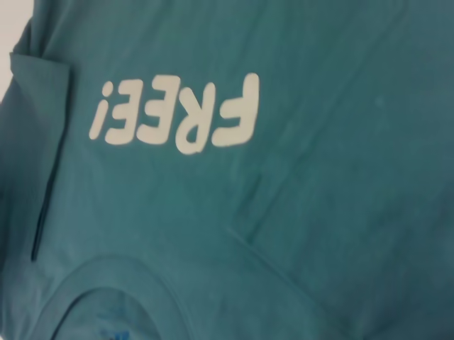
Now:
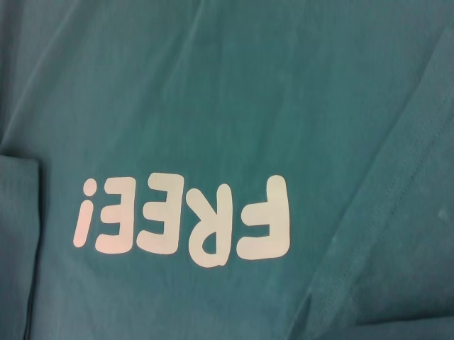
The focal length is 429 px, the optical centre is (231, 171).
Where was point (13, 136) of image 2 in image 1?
[54, 47]
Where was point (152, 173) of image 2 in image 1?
[156, 76]
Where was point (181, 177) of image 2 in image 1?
[178, 78]
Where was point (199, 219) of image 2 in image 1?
[187, 114]
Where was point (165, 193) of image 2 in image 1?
[164, 92]
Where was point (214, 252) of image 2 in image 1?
[194, 141]
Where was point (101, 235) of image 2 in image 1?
[110, 129]
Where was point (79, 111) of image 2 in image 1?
[107, 25]
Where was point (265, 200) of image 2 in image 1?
[241, 95]
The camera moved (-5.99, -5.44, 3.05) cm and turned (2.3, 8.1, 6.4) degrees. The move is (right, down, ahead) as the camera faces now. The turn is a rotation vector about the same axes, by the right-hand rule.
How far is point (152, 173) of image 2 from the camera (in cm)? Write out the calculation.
Match in image 1: (156, 76)
Lens distortion: small
Without the rotation = (156, 76) rotated by (-2.3, -8.1, -6.4) degrees = (83, 103)
Shift in y = 103 - 173 = -70 px
Pixels from centre = 103 - 171 = -68 px
Depth = (focal length · move down - pixels from centre · move ahead) / shift = (429 · (-5.44) - (-68) · 3.05) / (-70) = (-2333.76 - (-207.4)) / (-70) = -2126.36 / (-70) = 30.4 cm
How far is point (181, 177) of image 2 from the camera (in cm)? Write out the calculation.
Match in image 1: (178, 78)
Lens distortion: small
Without the rotation = (178, 78) rotated by (-2.3, -8.1, -6.4) degrees = (106, 103)
Shift in x = 106 - 181 = -75 px
Pixels from centre = 106 - 231 = -125 px
Depth = (focal length · move right - pixels from centre · move ahead) / shift = (429 · (-5.99) - (-125) · 3.05) / (-75) = (-2569.71 - (-381.25)) / (-75) = -2188.46 / (-75) = 29.2 cm
